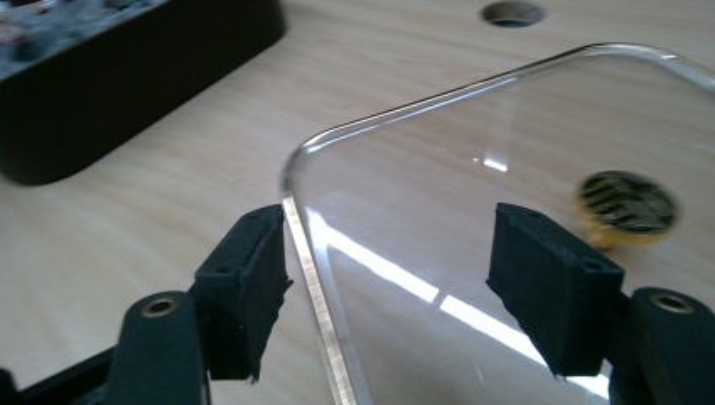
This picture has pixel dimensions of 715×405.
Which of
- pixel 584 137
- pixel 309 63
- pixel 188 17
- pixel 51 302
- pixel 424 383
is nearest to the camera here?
pixel 424 383

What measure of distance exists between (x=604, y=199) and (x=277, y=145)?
0.172 m

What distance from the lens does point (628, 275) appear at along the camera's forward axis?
0.149 m

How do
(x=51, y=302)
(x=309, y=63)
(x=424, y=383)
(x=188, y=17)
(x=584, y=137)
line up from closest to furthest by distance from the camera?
(x=424, y=383) < (x=51, y=302) < (x=584, y=137) < (x=188, y=17) < (x=309, y=63)

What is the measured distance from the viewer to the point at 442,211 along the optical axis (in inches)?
7.08

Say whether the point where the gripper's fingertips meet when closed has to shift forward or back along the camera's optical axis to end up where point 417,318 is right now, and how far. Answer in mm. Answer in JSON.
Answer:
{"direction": "forward", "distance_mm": 36}

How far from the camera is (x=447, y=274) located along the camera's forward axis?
159 mm

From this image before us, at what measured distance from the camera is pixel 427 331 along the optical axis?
145 mm

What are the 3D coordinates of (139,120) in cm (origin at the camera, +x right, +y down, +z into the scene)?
(-14.9, -5.6, 25.0)

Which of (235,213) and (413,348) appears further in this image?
(235,213)

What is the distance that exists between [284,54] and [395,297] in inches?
9.04

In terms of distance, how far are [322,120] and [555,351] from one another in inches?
7.77

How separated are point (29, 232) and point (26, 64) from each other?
0.300ft

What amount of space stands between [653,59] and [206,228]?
294 millimetres

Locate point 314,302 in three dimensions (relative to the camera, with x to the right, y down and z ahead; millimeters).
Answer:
(-18, 43, 158)

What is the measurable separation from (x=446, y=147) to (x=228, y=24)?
0.189 meters

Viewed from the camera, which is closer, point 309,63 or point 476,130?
point 476,130

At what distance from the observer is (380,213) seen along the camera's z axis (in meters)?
0.184

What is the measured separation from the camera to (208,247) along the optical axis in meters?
0.184

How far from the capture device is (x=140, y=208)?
0.208 m

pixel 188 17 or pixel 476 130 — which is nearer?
pixel 476 130

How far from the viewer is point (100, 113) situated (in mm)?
229

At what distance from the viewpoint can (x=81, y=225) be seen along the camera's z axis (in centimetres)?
20.5

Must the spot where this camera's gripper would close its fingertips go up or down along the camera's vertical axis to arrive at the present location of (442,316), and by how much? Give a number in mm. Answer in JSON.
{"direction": "down", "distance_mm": 39}

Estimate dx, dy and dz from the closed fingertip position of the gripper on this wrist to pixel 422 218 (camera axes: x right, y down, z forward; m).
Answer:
(0.023, 0.001, 0.067)

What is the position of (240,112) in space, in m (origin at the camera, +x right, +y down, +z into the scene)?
(-0.081, -0.063, 0.255)

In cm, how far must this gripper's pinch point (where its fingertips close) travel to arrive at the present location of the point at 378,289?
5.6
